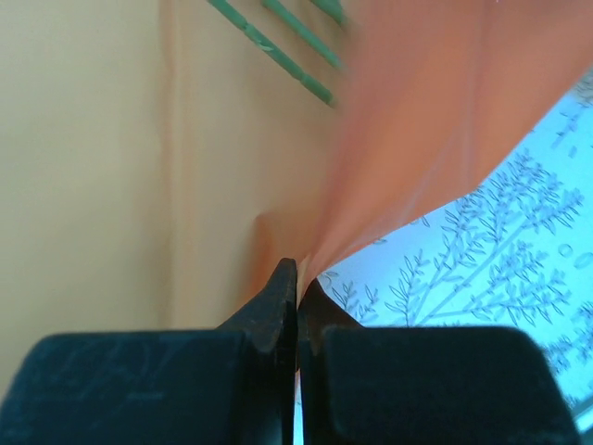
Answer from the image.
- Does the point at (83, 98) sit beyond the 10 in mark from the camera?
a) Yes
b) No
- b
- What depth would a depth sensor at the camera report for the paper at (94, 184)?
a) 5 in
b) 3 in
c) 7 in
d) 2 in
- c
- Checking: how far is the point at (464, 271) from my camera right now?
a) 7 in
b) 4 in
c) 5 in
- a
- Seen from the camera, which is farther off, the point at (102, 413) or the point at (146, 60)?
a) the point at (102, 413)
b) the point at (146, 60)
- b
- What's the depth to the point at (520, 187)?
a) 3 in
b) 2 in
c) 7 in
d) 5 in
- c
